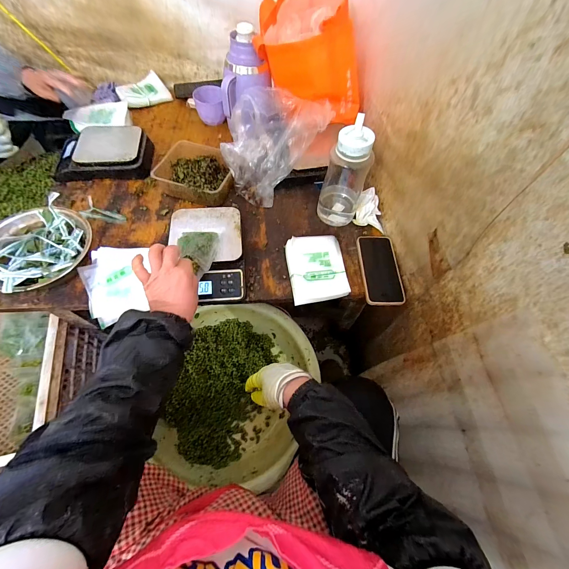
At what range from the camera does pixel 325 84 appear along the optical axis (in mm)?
630

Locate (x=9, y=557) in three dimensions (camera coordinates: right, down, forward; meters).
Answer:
(-0.185, 0.184, 0.178)

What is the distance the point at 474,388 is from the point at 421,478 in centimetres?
25.2

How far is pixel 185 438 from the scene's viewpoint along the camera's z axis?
55.8 cm

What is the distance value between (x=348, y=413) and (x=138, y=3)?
110.4 cm

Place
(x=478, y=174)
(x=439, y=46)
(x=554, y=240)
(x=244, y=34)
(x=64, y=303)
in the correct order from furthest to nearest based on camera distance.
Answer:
(x=244, y=34), (x=64, y=303), (x=439, y=46), (x=478, y=174), (x=554, y=240)

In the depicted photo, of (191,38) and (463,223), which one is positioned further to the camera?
(191,38)

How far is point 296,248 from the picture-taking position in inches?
22.39

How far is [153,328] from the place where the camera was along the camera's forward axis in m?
0.362

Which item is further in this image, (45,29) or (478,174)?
(45,29)

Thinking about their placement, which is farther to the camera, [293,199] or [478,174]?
[293,199]

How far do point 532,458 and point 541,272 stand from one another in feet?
0.690

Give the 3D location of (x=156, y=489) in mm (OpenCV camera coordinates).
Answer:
(-201, 321, 414)

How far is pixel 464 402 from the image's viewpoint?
0.403m

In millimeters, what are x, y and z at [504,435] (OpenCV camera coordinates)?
(279, 192, 335)

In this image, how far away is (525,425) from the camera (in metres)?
0.308

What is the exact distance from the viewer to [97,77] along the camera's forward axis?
2.765 ft

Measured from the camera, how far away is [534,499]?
298 mm

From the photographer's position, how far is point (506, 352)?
329 millimetres

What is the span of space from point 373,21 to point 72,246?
2.780 feet

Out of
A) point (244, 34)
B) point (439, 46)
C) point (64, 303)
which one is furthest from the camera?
point (244, 34)

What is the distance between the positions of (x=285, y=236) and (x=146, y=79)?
73.1 cm

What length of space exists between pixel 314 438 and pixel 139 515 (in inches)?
10.69
